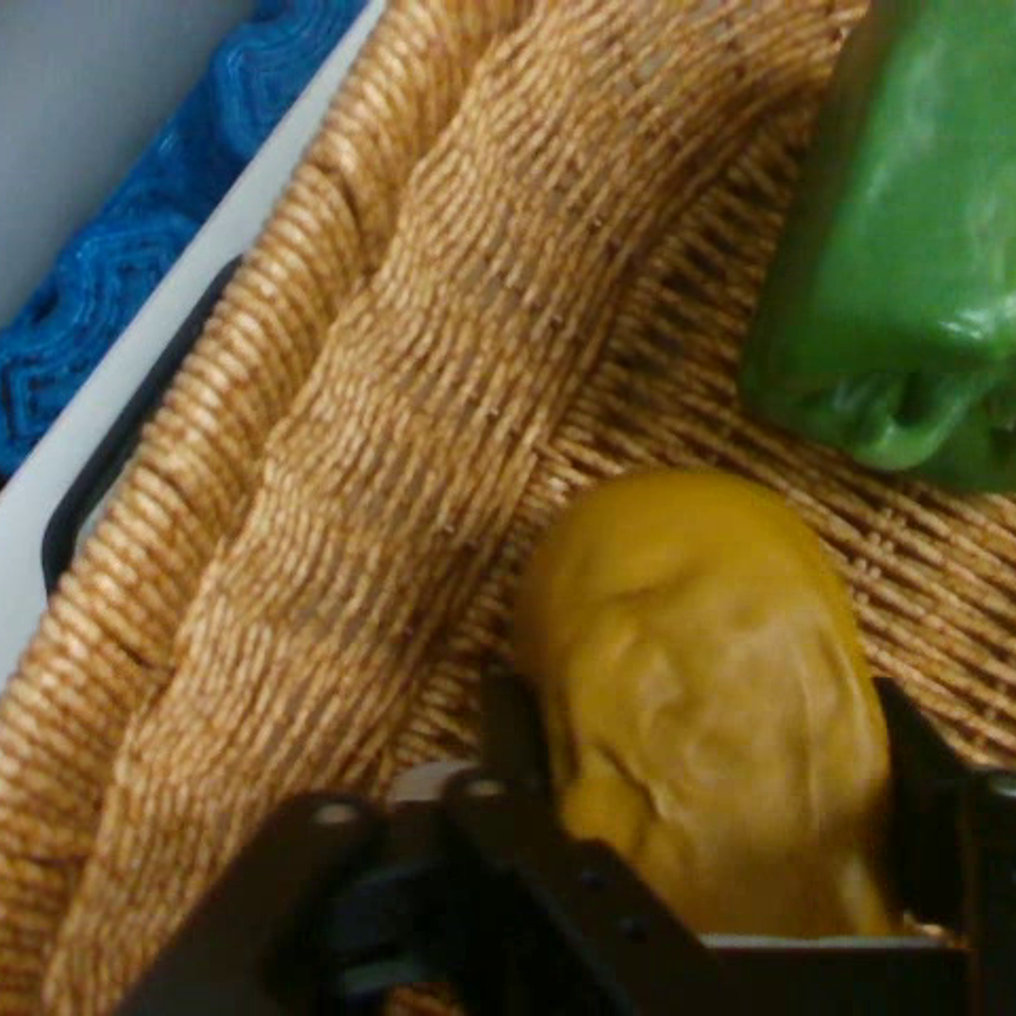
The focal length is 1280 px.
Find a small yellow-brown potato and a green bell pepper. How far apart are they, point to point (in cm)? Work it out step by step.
Small yellow-brown potato: pixel (708, 688), depth ≈ 15.6 cm
Green bell pepper: pixel (989, 231), depth ≈ 18.1 cm
Gap across the image ≈ 7.5 cm
Depth gap = 18.1 − 15.6 = 2.5 cm
Distance = √(gap across the image² + depth gap²) = √(7.5² + 2.5²) = 7.9 cm
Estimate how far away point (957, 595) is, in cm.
23.5
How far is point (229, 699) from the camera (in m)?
0.199
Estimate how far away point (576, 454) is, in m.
0.237
